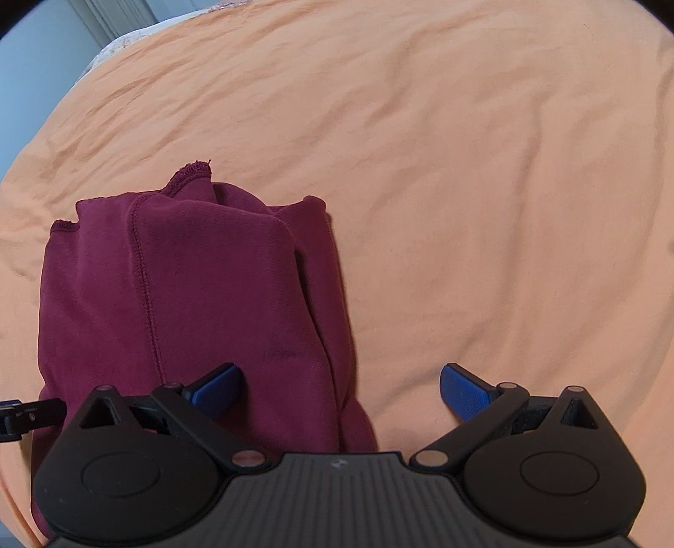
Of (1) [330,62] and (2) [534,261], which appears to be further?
(1) [330,62]

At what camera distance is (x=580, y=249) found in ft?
0.468

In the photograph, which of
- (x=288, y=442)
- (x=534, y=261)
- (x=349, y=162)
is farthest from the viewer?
(x=349, y=162)

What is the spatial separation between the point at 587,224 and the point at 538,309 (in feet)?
0.226

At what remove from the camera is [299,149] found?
20.4 cm

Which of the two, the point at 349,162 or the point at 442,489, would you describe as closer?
the point at 442,489

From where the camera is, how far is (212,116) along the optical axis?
0.238 metres

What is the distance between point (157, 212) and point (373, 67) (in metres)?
0.213

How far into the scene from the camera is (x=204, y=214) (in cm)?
14.2

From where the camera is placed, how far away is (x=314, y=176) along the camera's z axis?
19.4 centimetres

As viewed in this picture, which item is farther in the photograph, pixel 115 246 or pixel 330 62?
pixel 330 62

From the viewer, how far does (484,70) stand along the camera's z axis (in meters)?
0.201

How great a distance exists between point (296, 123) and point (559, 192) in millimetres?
192

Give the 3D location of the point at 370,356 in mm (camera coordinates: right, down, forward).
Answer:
(14, 33, 155)

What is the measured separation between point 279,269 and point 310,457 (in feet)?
0.321

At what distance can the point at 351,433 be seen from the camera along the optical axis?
0.140m

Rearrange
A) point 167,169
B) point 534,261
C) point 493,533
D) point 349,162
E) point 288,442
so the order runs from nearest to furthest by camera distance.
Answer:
point 493,533
point 288,442
point 534,261
point 349,162
point 167,169

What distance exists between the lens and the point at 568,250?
0.145 meters

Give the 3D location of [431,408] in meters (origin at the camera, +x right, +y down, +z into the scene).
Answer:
(0.043, 0.057, 0.141)

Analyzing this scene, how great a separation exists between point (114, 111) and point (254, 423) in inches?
16.89

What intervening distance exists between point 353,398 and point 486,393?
0.073m

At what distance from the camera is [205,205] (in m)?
0.142

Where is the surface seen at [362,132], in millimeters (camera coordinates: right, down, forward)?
(13, -111, 199)
